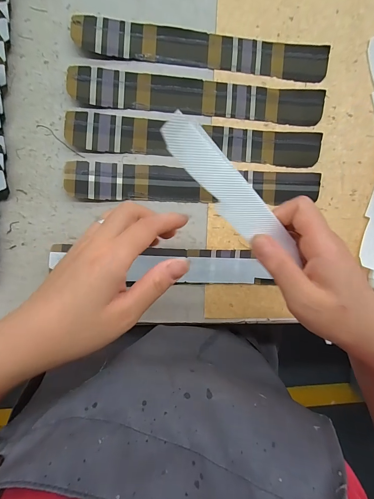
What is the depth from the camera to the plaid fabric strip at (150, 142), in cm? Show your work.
Edges: (65, 130), (320, 148)
Real span across the view: about 26.3 cm
Span in the image = sqrt((320 - 65)^2 + (148 - 130)^2) = 256 px
Focal length: about 270 px
Distance from the camera = focal length * real span / span in the image = 270 * 26.3 / 256 = 27.7 cm
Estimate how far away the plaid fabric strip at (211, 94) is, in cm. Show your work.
Edges: (66, 84), (322, 112)
Real span across the view: about 26.4 cm
Span in the image = sqrt((322 - 66)^2 + (112 - 84)^2) = 258 px
Distance from the camera = focal length * real span / span in the image = 270 * 26.4 / 258 = 27.6 cm
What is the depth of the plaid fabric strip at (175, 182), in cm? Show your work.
Edges: (63, 180), (318, 193)
Real span across the view: about 26.4 cm
Span in the image = sqrt((318 - 63)^2 + (193 - 180)^2) = 255 px
Distance from the camera = focal length * real span / span in the image = 270 * 26.4 / 255 = 28.0 cm
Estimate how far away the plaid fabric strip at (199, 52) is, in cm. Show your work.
Edges: (69, 33), (327, 67)
Real span across the view: about 26.4 cm
Span in the image = sqrt((327 - 69)^2 + (67 - 33)^2) = 260 px
Distance from the camera = focal length * real span / span in the image = 270 * 26.4 / 260 = 27.4 cm
